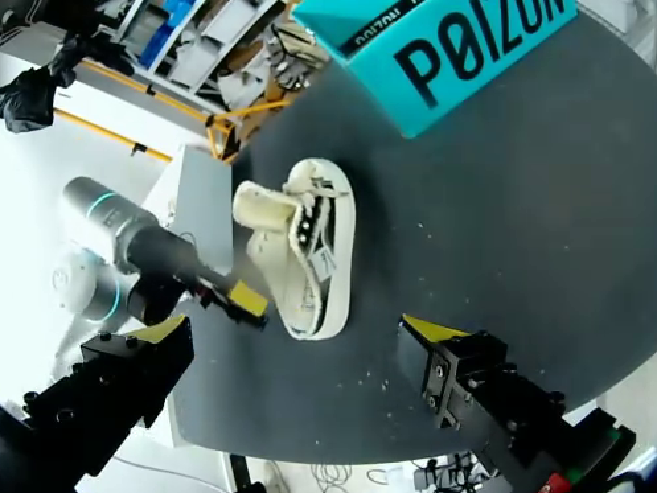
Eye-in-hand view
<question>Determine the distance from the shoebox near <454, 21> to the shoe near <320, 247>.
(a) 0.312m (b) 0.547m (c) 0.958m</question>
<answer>a</answer>
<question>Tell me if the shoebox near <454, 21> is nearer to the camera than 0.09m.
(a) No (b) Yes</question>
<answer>a</answer>
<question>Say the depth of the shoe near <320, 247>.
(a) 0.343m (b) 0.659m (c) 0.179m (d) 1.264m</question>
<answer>a</answer>
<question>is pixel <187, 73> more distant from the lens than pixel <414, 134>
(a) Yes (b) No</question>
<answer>a</answer>
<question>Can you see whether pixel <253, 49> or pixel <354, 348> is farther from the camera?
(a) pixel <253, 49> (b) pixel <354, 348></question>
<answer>a</answer>
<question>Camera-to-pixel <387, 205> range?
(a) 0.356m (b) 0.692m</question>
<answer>a</answer>
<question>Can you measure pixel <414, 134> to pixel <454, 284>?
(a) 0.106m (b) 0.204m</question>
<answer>b</answer>
